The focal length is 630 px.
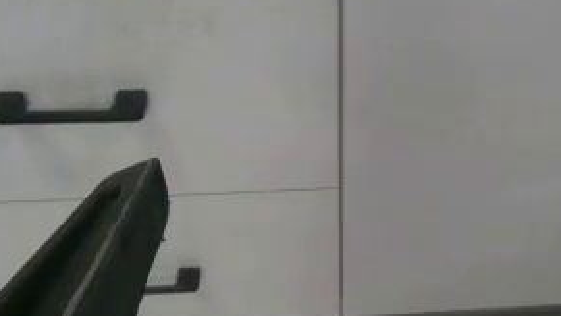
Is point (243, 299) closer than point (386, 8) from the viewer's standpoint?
No

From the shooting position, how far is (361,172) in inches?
20.28

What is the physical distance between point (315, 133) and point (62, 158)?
193 millimetres

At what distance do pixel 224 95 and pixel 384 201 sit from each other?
17.2 cm

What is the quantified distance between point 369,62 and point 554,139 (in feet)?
0.566

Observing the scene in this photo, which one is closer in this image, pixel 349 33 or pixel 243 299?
pixel 349 33

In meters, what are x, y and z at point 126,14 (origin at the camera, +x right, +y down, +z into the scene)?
(-0.093, -0.088, 0.414)

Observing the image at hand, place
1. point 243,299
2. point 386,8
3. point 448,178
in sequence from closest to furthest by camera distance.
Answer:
point 386,8 → point 448,178 → point 243,299

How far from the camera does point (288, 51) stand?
1.410 ft

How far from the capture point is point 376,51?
427 mm

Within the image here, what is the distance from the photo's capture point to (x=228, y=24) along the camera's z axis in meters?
0.416

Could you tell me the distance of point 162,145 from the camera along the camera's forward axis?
1.622ft

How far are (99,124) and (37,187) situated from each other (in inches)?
3.66

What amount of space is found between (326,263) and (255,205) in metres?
0.109

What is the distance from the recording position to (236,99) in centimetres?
46.1

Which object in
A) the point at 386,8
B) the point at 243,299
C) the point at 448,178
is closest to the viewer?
the point at 386,8

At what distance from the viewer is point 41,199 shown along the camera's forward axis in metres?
0.543

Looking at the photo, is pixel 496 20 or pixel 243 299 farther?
pixel 243 299

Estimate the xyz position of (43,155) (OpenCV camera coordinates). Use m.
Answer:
(-0.177, -0.001, 0.506)

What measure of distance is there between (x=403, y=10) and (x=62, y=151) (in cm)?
27.5

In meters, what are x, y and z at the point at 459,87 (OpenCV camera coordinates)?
(0.130, -0.051, 0.449)

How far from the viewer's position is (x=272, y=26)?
416mm

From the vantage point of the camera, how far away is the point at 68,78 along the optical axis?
0.451 meters
